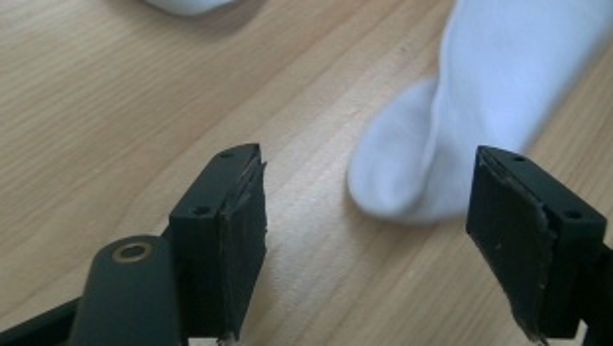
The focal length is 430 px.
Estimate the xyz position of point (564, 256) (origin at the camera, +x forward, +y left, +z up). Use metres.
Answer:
(0.072, -0.046, -0.015)

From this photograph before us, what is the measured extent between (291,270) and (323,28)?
0.093m

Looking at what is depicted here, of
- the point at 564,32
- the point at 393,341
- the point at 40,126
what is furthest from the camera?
the point at 564,32

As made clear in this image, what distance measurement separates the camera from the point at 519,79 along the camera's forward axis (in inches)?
6.04

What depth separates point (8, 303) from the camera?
0.383 ft

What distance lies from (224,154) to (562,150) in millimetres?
119

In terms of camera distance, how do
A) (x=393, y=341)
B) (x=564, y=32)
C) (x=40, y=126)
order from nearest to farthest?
1. (x=393, y=341)
2. (x=40, y=126)
3. (x=564, y=32)

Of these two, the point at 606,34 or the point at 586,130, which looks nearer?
the point at 586,130

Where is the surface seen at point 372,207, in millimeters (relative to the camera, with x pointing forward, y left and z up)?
(133, -21, -11)

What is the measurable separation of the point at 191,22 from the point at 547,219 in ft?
0.454

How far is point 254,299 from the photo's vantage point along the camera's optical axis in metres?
0.119

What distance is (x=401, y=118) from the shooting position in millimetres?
148

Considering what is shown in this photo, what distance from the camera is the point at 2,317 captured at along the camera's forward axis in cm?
11.5

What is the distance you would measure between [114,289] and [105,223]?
0.068 m

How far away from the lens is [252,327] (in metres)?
0.116

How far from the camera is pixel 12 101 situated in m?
0.144

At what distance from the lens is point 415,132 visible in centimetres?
14.5

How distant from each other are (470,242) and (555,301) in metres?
0.055

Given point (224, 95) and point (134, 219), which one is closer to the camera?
point (134, 219)

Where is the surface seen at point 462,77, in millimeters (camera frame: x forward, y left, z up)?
(153, -57, 35)

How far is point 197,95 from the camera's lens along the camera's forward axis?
0.148 meters

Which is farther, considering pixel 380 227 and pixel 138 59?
pixel 138 59

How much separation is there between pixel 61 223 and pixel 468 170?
0.406ft
